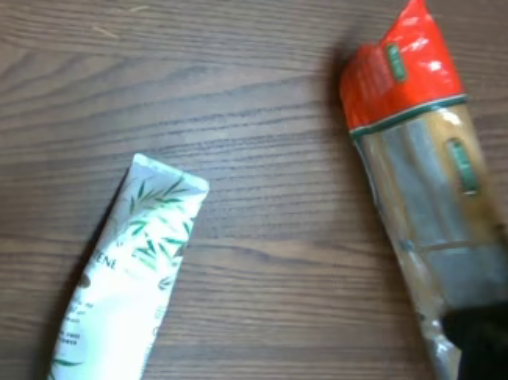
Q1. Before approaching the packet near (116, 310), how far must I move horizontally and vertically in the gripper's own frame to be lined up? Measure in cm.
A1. left: 3.9 cm; down: 12.7 cm

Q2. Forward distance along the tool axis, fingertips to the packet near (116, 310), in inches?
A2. 6.2 in

